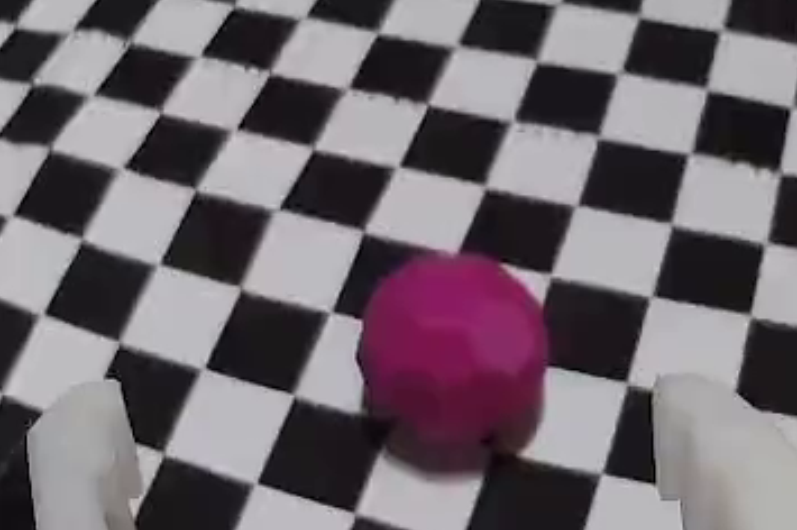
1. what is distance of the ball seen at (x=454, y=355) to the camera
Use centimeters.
20.2 centimeters.
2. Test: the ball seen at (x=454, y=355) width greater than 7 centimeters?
No.
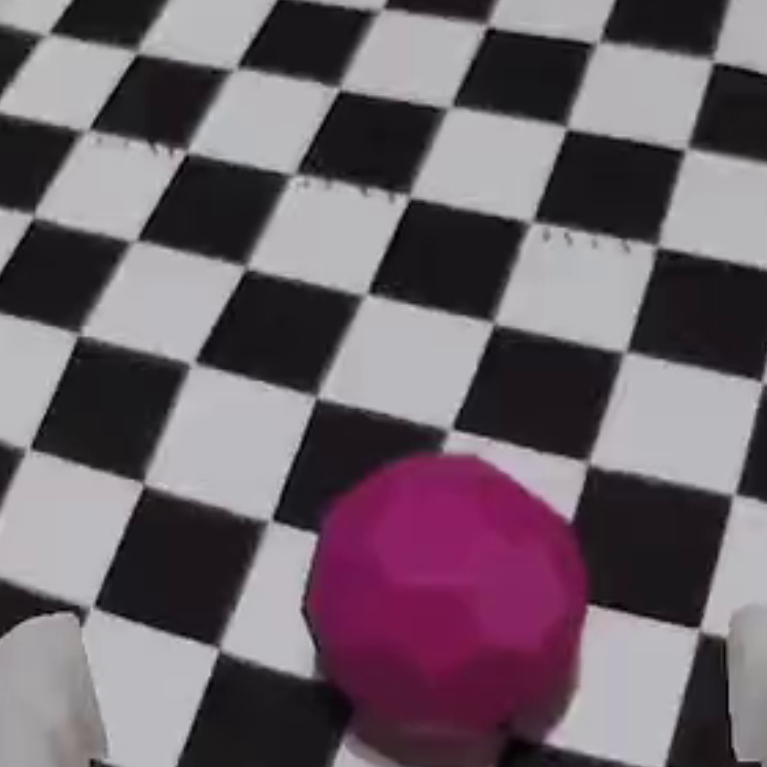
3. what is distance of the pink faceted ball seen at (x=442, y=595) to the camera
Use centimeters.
16.4 centimeters.
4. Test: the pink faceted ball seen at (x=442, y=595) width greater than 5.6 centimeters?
No.
